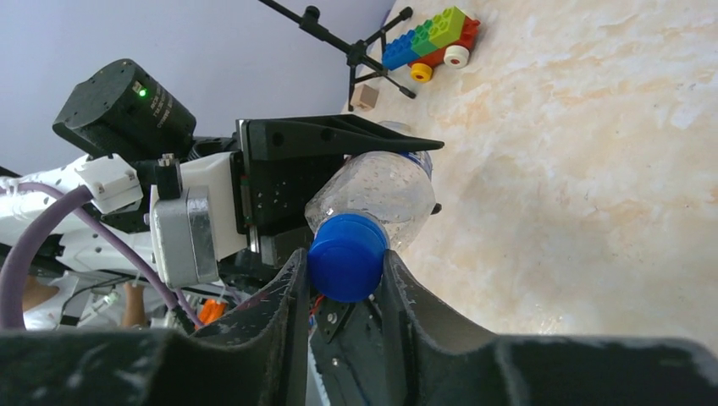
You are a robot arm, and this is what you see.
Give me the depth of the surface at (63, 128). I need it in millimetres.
228 mm.
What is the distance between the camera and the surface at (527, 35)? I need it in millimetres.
359 mm.
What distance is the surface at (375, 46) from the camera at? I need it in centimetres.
62.7 cm.
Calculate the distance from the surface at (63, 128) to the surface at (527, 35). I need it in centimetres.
39.5 cm.
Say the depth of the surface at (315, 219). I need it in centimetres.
19.6 cm.
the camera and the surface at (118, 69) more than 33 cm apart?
No.
